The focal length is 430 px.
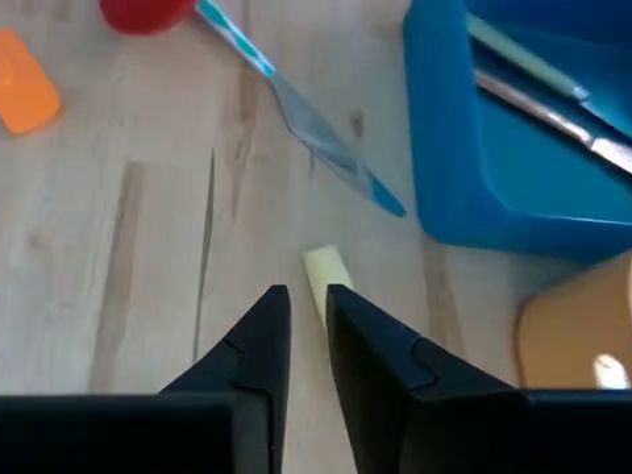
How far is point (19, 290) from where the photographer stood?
0.588 ft

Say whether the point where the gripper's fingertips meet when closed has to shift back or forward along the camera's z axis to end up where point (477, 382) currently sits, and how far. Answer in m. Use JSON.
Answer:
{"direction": "back", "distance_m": 0.045}

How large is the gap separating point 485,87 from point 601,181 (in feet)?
0.320

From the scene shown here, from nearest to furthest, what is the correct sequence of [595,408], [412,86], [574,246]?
[595,408] → [574,246] → [412,86]

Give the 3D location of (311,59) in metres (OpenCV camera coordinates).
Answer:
(-0.003, -0.109, 0.265)

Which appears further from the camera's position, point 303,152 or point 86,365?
point 303,152

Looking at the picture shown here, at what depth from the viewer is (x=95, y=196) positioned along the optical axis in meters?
0.202

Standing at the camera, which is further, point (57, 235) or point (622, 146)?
point (622, 146)

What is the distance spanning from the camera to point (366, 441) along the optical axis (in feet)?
0.263

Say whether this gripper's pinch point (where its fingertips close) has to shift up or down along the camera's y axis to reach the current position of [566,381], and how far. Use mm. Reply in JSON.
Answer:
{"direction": "down", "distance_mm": 49}

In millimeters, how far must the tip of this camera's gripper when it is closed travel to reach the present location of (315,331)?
107

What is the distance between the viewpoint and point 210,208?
217mm

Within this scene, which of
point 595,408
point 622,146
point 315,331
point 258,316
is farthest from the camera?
point 622,146

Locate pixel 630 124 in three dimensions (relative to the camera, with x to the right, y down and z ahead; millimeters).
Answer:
(219, -79, 320)

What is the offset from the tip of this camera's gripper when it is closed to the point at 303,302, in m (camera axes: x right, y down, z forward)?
(-0.007, 0.015, 0.106)

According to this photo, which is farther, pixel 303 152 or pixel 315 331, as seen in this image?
pixel 303 152

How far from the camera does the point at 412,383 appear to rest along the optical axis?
63 mm

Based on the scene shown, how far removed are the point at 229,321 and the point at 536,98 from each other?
0.832ft

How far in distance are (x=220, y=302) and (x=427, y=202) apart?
0.121 meters

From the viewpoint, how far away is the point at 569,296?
21.4cm

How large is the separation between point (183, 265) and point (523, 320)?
0.182 m

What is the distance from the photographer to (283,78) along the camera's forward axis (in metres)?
0.254

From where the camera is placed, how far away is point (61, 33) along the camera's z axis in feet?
0.729

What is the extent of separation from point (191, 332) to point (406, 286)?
0.114 m

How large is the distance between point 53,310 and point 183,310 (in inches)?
2.26

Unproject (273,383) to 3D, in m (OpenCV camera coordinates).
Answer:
(-0.006, 0.021, 0.062)

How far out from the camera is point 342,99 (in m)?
0.262
